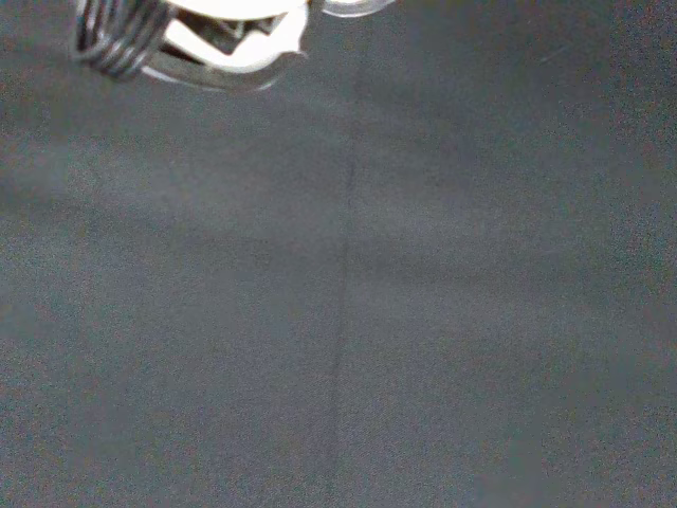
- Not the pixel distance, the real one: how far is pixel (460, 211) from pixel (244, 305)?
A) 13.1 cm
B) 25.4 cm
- A
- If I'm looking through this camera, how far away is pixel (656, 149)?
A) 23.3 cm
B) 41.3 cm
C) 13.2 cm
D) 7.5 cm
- B
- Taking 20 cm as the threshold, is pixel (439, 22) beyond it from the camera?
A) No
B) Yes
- B
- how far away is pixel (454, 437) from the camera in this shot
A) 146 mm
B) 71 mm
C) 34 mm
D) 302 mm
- D
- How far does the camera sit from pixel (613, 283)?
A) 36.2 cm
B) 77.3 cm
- A
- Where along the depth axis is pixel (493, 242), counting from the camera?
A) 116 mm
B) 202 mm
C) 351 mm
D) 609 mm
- C
